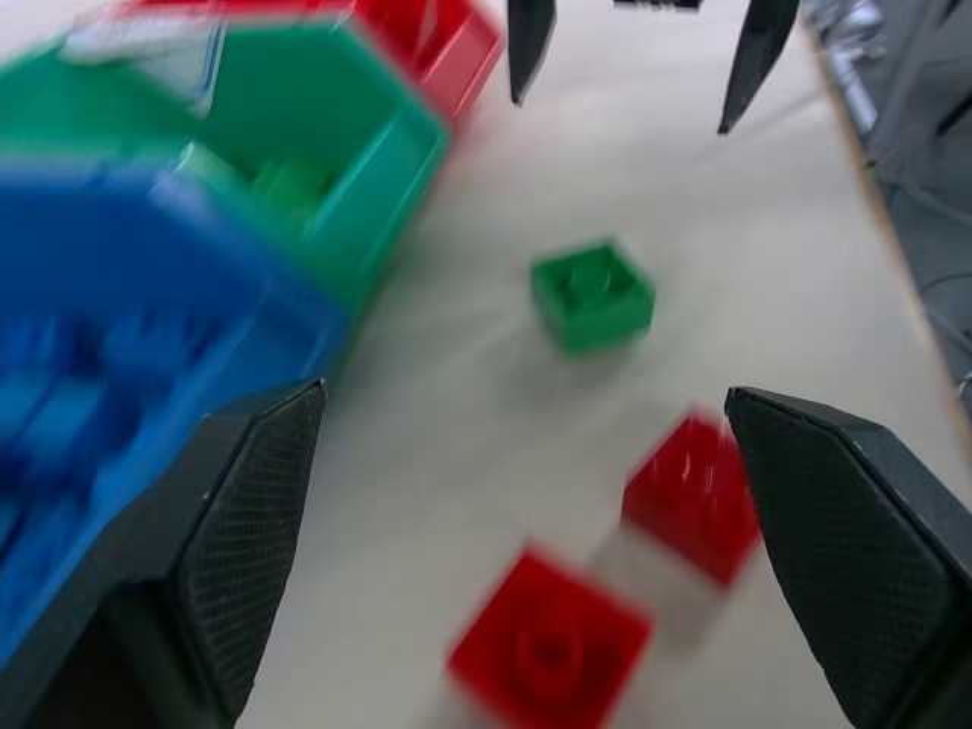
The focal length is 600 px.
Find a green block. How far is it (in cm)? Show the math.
Pixel: (593, 293)
Edge pixels: (580, 248), (610, 349)
Size in the image = √((610 - 580)² + (349 - 248)²) = 105 px
True size ≈ 3.6 cm
Distance from the camera = focal length · true size / size in the image = 600 · 3.6 / 105 = 20.6 cm
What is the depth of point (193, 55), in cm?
25.8
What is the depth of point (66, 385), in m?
0.196
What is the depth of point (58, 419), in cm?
18.5
